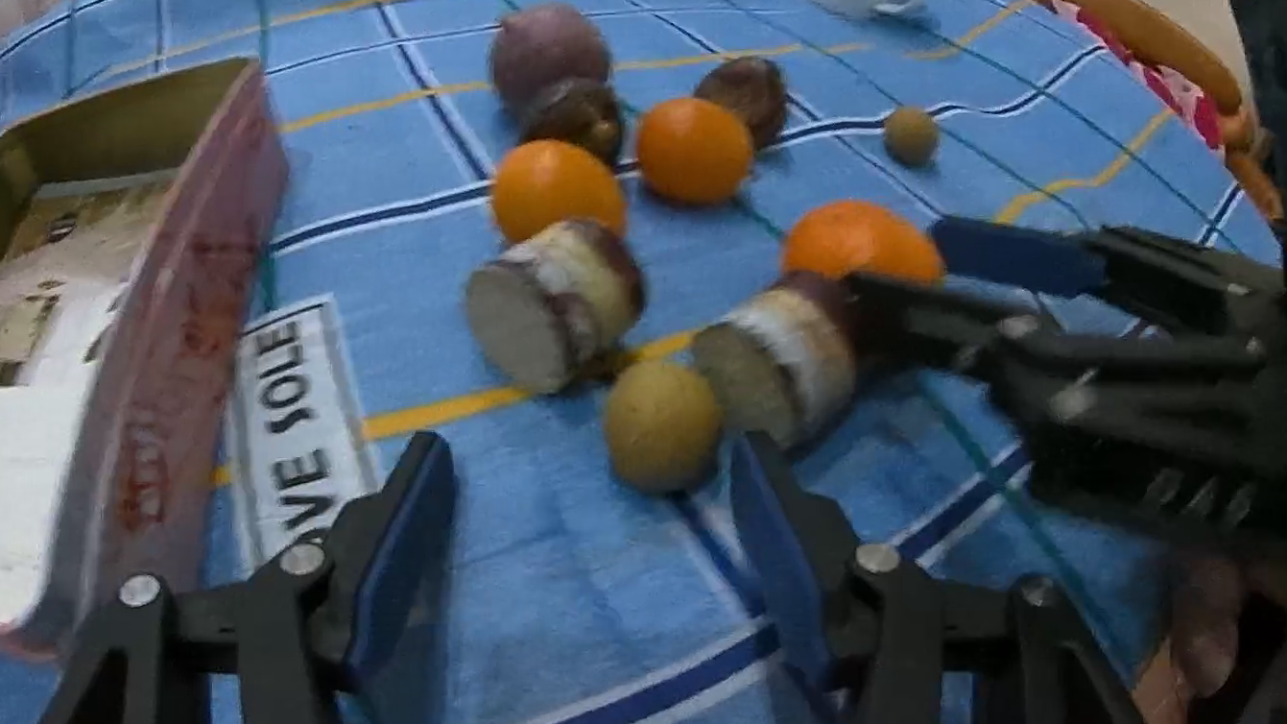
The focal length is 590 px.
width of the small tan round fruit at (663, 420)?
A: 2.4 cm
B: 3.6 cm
A: 2.4 cm

